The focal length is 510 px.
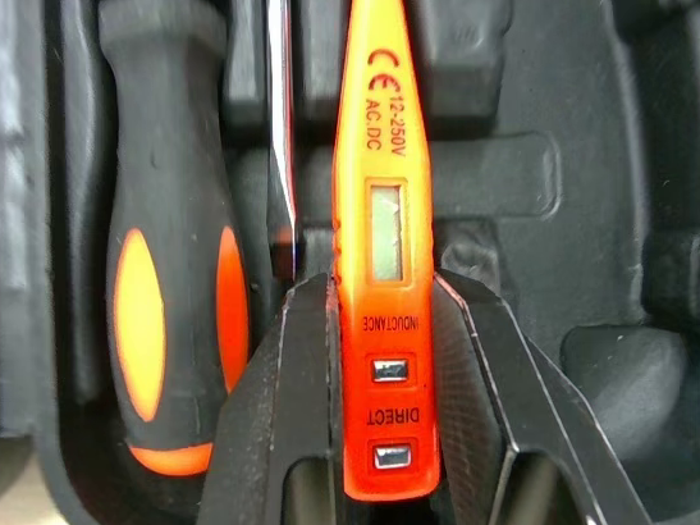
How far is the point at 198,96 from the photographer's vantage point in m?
0.093

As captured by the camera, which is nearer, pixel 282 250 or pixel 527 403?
pixel 527 403

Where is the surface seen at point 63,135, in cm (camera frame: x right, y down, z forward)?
(-5.4, -2.4, 9.4)

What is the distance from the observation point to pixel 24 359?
0.091 m

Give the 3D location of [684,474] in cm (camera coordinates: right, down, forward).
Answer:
(6.7, 4.2, 9.8)

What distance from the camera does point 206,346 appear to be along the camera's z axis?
8.8 centimetres

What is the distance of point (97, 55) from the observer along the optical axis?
9.6 centimetres

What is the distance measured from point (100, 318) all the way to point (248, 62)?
0.191 ft

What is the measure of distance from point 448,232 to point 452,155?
0.063ft

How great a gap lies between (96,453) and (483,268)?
85 millimetres

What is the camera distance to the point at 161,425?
0.086 metres

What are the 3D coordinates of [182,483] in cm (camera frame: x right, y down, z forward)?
(-3.3, 4.4, 9.9)

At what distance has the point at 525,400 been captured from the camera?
61 millimetres

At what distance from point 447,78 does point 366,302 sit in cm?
4.5

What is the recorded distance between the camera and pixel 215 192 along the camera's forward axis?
93mm

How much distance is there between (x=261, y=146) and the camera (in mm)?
110

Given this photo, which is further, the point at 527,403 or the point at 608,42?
the point at 608,42

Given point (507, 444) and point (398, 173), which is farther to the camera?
point (398, 173)

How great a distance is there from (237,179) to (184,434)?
5.4 centimetres

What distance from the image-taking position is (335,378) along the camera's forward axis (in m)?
0.064

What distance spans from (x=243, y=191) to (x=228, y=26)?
0.109 ft
